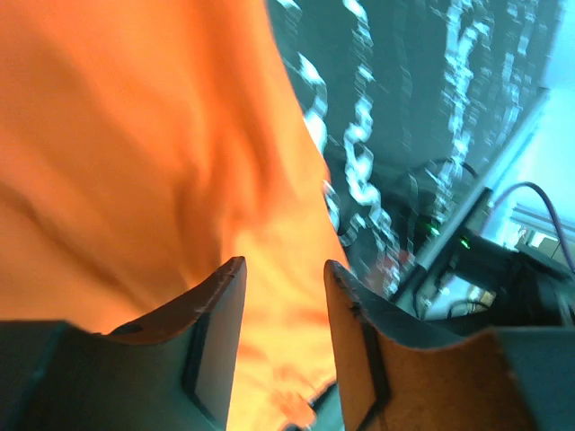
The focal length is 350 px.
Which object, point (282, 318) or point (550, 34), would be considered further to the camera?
point (550, 34)

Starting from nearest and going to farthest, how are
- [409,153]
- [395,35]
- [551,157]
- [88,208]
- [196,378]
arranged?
[196,378]
[88,208]
[395,35]
[409,153]
[551,157]

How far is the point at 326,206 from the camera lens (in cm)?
21.5

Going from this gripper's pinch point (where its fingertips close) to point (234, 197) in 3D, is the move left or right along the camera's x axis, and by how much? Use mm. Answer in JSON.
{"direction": "left", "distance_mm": 21}

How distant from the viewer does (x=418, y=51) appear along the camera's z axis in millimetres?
219

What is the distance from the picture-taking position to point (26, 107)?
3.40 inches

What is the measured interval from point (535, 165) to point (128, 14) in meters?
0.78

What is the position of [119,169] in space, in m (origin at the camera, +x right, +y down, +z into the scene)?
(-0.054, -0.016, 0.110)

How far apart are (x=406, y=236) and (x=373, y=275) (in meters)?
0.06

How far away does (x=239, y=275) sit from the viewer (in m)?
0.13

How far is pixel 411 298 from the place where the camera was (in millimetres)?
440

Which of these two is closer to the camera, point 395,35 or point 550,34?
point 395,35

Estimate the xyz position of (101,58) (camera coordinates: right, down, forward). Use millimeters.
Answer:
(-50, -43, 93)

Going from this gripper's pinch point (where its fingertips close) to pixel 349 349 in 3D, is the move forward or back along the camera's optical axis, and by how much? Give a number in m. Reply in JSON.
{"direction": "back", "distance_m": 0.048}

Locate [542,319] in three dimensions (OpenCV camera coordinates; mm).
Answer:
(180, 71, 246)

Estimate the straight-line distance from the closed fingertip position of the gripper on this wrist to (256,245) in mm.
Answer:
26

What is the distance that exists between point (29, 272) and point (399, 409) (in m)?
0.10

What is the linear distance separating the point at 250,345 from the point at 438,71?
0.744 feet

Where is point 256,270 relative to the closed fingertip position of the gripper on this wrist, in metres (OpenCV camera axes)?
(-0.015, 0.007, 0.031)

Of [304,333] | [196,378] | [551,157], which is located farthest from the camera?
[551,157]

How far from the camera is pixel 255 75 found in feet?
0.42

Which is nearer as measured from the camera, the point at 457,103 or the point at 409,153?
the point at 409,153

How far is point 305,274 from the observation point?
208 millimetres

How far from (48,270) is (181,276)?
0.166ft

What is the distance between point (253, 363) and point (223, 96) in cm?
15.5

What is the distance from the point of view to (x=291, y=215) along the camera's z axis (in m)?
0.17

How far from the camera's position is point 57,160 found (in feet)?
0.32
